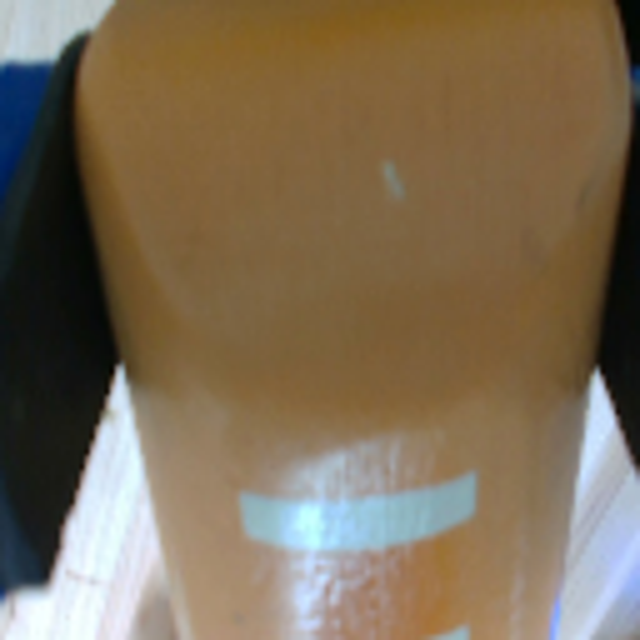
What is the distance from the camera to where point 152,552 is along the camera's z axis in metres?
0.47

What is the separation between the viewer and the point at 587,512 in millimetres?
440

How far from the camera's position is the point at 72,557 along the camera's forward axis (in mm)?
470

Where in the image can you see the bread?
(352, 302)

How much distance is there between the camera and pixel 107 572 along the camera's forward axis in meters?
0.48
